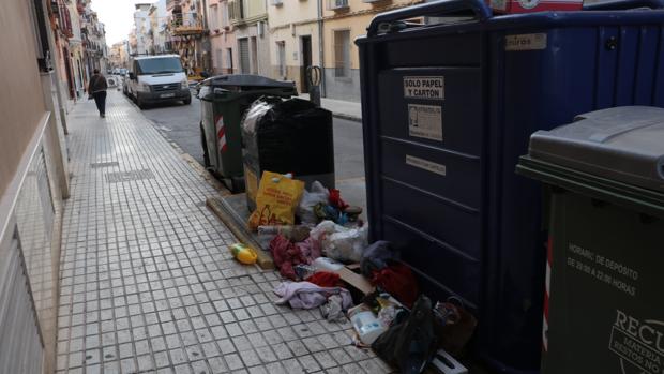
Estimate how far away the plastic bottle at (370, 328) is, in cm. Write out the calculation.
Edges: (348, 310), (376, 339)
Actual size ≈ 25.9 cm
Size in the image = √((376 - 348)² + (339 - 310)²) = 40 px
Focal length ≈ 560 px
Distance = focal length · actual size / size in the image = 560 · 25.9 / 40 = 362.6 cm
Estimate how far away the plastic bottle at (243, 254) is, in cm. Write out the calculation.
Edges: (229, 247), (256, 261)
Actual size ≈ 27.9 cm
Size in the image = √((256 - 229)² + (261 - 247)²) = 30 px
Distance = focal length · actual size / size in the image = 560 · 27.9 / 30 = 520.8 cm
